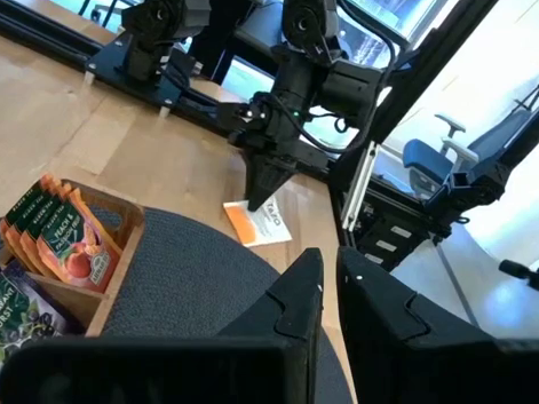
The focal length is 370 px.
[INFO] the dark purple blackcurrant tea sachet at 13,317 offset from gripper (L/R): Left 18.1 cm
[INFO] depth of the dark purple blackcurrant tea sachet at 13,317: 22.2 cm
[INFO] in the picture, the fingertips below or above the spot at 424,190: Below
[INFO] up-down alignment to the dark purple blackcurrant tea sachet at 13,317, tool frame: Down 8.6 cm
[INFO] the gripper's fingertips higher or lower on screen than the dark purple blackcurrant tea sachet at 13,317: Higher
